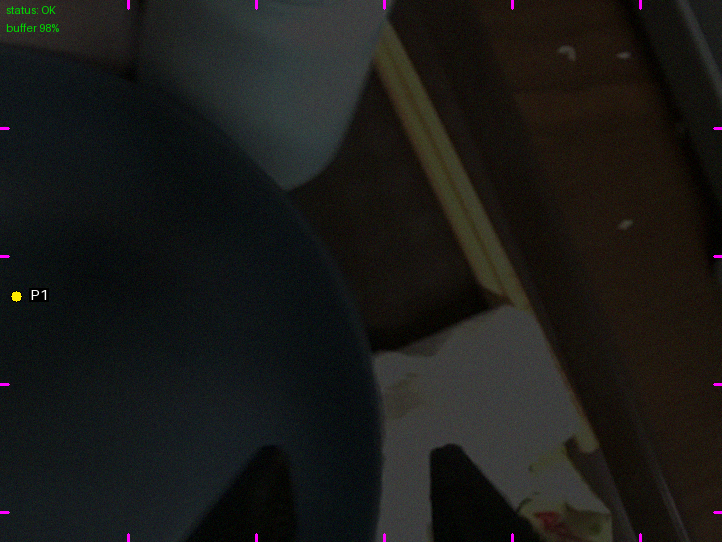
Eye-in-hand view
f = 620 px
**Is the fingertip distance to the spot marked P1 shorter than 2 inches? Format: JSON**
{"answer": false}

